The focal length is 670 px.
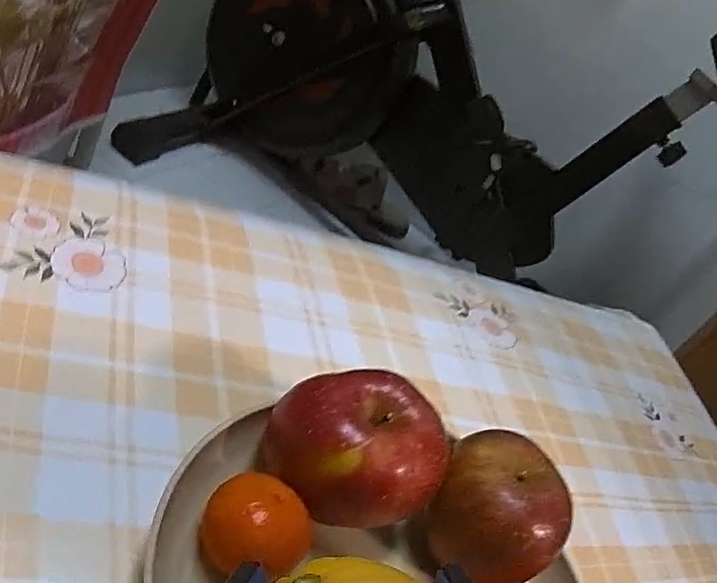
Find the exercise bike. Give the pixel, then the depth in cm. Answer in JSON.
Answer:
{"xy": [362, 53], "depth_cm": 119.3}

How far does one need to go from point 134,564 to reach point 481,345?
0.275 m

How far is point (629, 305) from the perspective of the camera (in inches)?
55.00

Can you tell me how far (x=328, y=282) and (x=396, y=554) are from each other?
17.7 cm

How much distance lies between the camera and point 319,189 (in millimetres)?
1402

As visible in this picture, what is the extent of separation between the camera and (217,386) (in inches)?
11.55

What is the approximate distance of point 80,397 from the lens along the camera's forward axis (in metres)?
0.251

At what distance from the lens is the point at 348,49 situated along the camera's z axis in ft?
3.954

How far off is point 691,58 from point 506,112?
0.416m

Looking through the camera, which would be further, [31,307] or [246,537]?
[31,307]

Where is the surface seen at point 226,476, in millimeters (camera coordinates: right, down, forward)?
(-49, 68, 240)

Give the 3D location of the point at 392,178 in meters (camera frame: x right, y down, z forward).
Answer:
(0.067, -0.226, 1.328)

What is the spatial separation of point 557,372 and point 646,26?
105.3 cm

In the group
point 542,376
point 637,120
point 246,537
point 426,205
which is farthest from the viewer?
point 426,205

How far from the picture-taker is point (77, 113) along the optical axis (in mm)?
883

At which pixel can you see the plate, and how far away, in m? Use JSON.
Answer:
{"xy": [174, 521], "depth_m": 0.209}

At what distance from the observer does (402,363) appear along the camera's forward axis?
37.4cm

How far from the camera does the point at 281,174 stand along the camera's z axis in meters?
1.442

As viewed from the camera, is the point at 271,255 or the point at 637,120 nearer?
the point at 271,255
